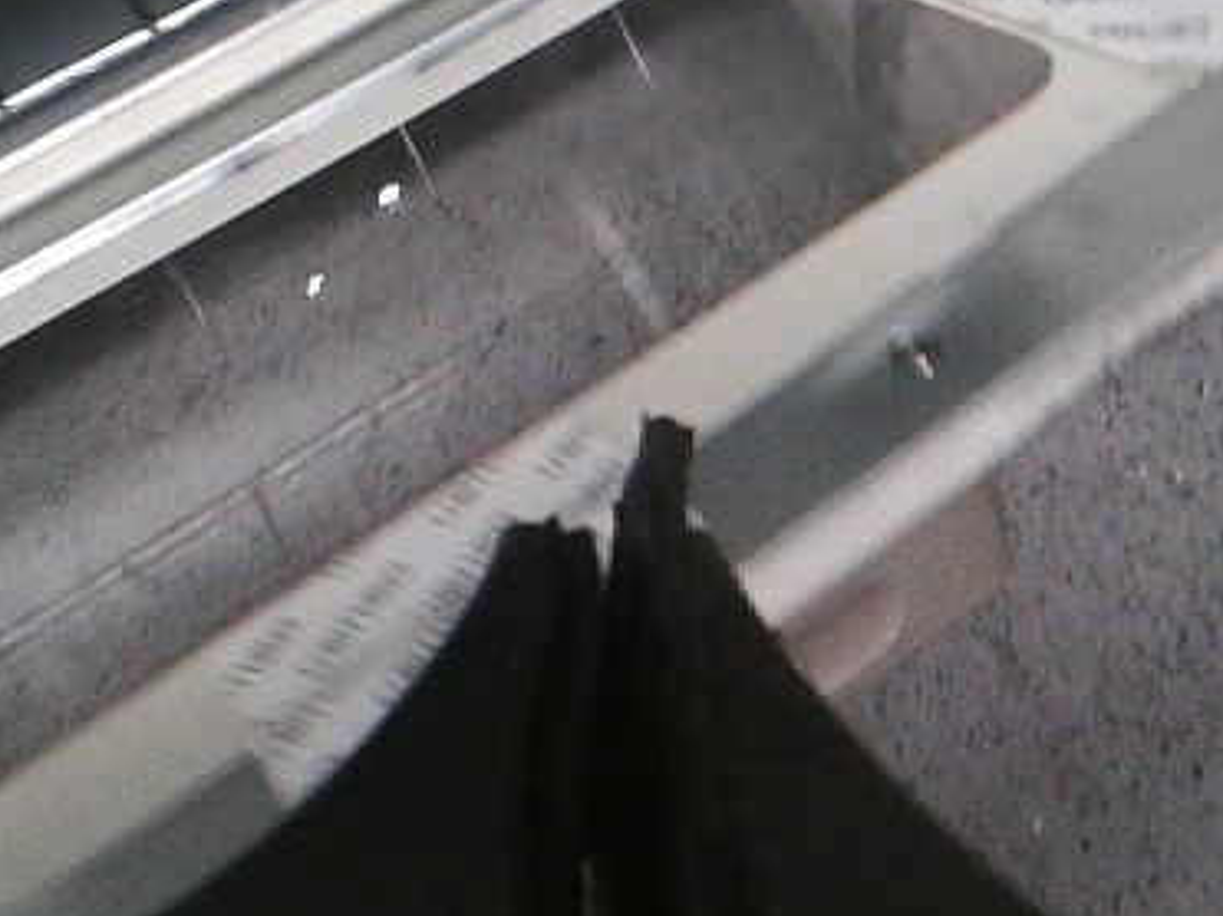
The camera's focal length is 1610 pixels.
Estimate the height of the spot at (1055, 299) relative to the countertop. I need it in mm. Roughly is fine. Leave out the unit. 140
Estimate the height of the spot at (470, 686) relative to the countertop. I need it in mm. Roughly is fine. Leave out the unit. 194
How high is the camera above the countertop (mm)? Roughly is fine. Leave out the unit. 291
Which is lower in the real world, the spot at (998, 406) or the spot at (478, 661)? spot at (998, 406)
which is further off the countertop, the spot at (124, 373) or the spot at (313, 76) spot at (313, 76)
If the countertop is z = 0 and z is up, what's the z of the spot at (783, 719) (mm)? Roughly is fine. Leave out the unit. 199
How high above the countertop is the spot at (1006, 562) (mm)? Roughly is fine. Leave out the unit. 0
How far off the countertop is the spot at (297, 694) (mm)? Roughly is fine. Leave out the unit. 146
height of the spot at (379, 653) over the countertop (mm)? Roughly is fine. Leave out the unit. 145
